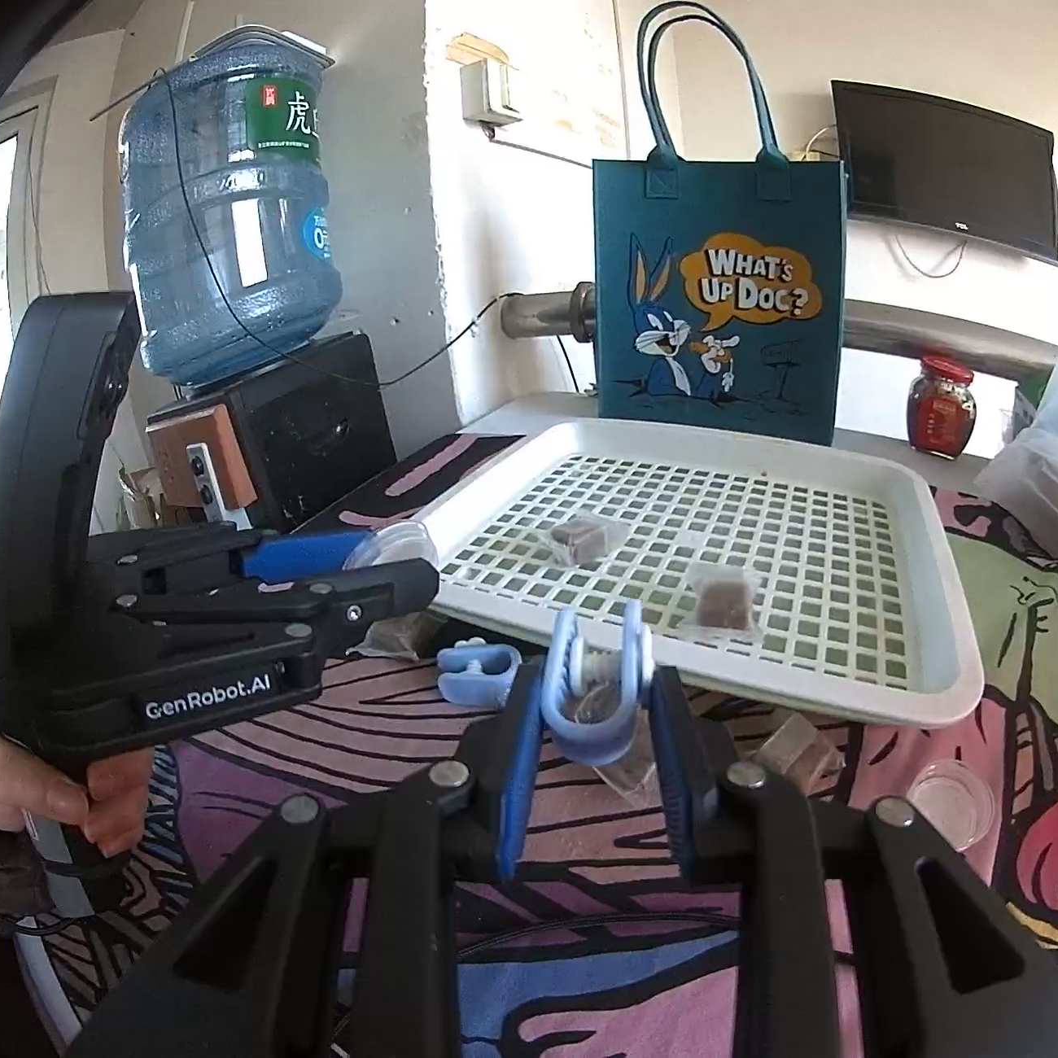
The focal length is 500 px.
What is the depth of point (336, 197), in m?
0.461
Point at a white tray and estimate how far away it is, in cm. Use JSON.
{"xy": [863, 618], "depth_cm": 23.1}
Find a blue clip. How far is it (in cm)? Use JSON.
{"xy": [479, 674], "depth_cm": 20.8}
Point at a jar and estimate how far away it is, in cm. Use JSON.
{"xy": [940, 402], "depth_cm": 41.2}
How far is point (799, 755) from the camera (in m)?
0.165
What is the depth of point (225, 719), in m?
0.087
